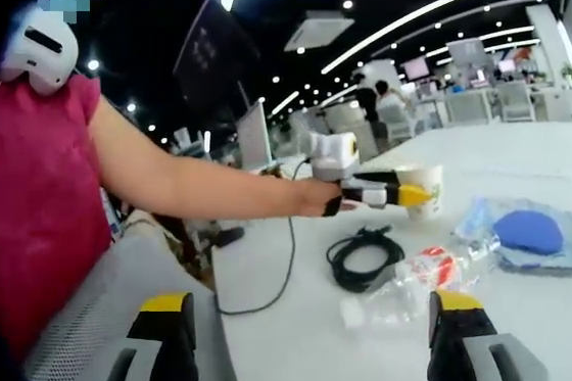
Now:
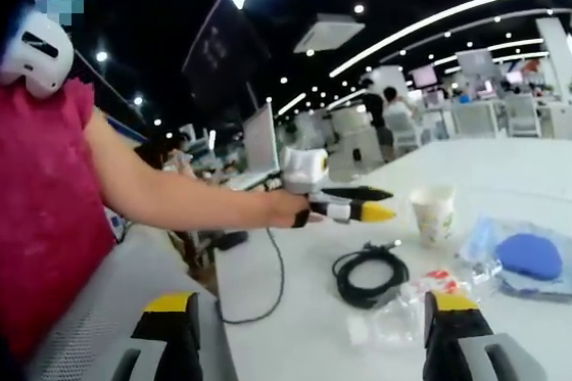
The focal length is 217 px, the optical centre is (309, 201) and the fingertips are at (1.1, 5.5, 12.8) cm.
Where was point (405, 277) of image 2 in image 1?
[400, 258]
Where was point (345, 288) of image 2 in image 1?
[340, 273]
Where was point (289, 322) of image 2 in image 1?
[286, 311]
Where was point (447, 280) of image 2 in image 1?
[443, 257]
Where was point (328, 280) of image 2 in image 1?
[323, 266]
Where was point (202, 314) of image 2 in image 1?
[198, 312]
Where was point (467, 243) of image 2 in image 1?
[462, 222]
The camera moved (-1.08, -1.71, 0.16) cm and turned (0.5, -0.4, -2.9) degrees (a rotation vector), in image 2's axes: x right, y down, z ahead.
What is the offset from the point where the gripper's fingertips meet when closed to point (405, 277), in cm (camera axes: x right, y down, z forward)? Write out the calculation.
Match in image 1: (400, 258)
Lens distortion: too large to triangulate
Estimated depth ≈ 25.9 cm
Right of the camera ≈ 13.0 cm
Down from the camera ≈ 10.3 cm
Offset = (right, down, depth) - fingertips = (13.0, 10.3, 25.9) - (1.1, 5.5, 12.8) = (11.9, 4.8, 13.1) cm
If I closed now, would that point be between the fingertips? no
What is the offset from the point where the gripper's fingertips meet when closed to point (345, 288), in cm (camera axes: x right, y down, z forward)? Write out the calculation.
Match in image 1: (340, 273)
Lens distortion: too large to triangulate
Estimated depth ≈ 27.9 cm
Right of the camera ≈ 5.0 cm
Down from the camera ≈ 12.0 cm
Offset = (right, down, depth) - fingertips = (5.0, 12.0, 27.9) - (1.1, 5.5, 12.8) = (3.9, 6.5, 15.1) cm
If I closed now, would that point be between the fingertips? no
